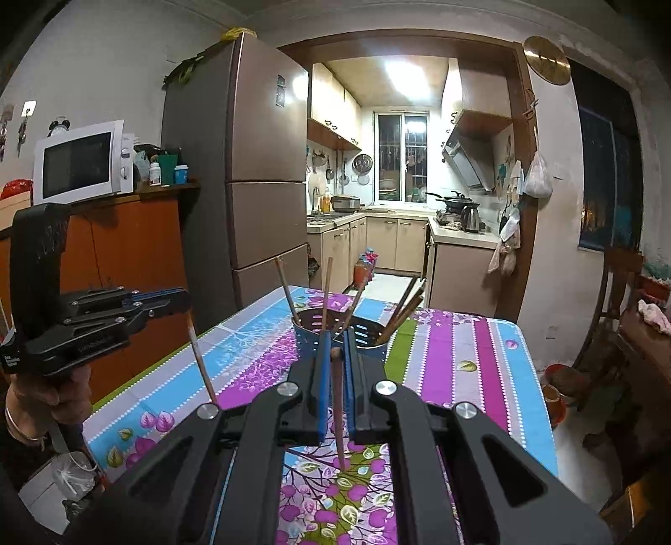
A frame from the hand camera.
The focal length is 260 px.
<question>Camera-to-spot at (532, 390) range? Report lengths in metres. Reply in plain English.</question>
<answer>I'd estimate 0.36 m.</answer>
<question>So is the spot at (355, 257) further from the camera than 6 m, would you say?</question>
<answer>no</answer>
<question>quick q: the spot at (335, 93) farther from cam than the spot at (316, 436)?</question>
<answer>yes</answer>
